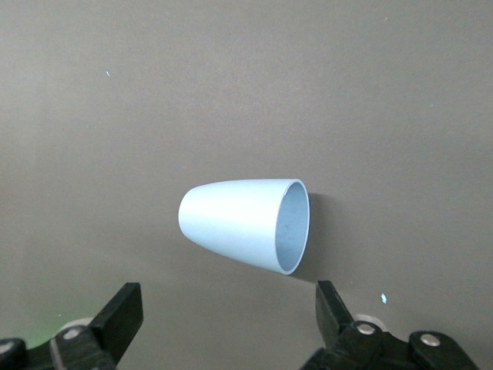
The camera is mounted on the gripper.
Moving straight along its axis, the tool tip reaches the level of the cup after 7 centimetres.
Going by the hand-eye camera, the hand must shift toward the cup up.
